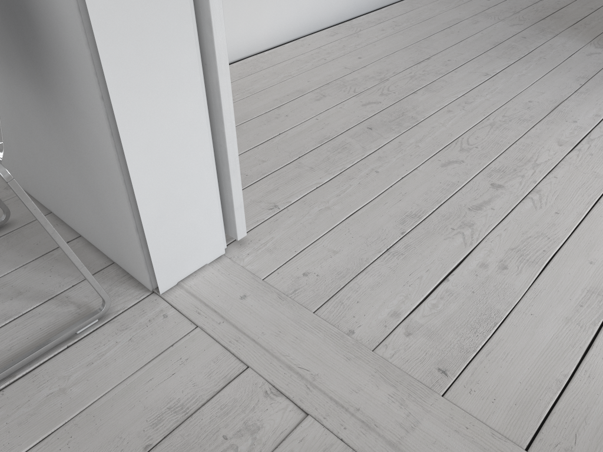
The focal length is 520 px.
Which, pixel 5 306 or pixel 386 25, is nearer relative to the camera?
pixel 5 306

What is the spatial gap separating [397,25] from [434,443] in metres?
2.59

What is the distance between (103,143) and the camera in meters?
1.08

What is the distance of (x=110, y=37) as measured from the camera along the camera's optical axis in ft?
3.06

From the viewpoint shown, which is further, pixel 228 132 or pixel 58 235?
pixel 228 132

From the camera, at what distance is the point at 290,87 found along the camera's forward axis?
7.60 ft

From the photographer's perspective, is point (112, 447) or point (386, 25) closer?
point (112, 447)

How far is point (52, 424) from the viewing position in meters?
1.01

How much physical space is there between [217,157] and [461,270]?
68 centimetres

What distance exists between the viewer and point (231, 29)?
256 centimetres

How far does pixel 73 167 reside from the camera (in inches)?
50.2

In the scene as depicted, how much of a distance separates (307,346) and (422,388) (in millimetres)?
257

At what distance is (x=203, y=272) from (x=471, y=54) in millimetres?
1930

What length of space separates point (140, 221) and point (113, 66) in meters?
0.36

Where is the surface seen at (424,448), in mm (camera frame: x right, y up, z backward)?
(226, -410, -956)

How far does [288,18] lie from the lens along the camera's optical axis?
2.82 metres

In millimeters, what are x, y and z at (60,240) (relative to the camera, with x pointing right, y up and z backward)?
(-497, -33, -1076)

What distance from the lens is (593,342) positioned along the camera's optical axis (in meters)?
1.15

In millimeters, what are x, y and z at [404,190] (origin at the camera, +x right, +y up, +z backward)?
(326, 107, -1647)

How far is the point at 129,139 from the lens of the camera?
105 centimetres

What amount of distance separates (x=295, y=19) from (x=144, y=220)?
80.9 inches

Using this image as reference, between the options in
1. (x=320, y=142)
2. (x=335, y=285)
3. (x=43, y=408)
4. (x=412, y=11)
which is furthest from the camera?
(x=412, y=11)

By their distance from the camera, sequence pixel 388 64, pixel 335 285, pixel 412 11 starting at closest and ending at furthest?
pixel 335 285
pixel 388 64
pixel 412 11
